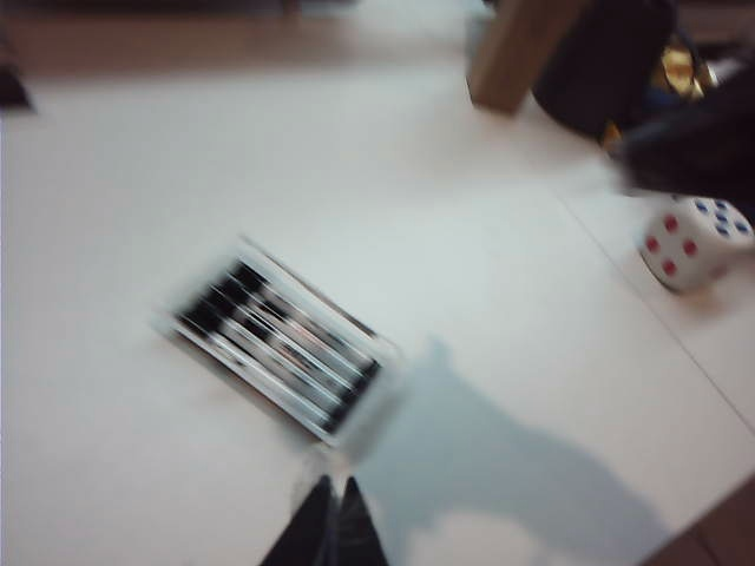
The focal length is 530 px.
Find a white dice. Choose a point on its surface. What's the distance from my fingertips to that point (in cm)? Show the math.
Where the fingertips would meet: pixel (335, 499), depth ~ 9.5 cm
White dice: pixel (695, 242), depth ~ 57.0 cm
Ahead = object depth - fingertip depth = 57.0 - 9.5 = 47.5 cm
Right of the fingertips ~ 33.5 cm
Down from the fingertips ~ -8.3 cm
Straight-line distance = sqrt(ahead**2 + right**2 + down**2) = sqrt(47.5**2 + 33.5**2 + (-8.3)**2) = 58.7 cm
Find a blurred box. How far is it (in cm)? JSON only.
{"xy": [380, 349], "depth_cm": 44.2}
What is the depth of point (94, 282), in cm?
41.2
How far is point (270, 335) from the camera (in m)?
0.413
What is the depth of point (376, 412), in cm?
42.1
